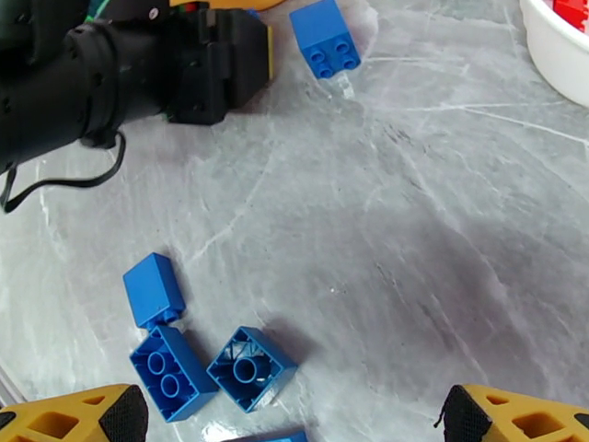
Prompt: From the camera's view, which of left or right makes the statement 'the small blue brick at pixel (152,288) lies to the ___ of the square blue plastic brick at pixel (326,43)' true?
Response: Left.

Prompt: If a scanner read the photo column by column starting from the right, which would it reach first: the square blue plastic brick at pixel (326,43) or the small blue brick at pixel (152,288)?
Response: The square blue plastic brick.

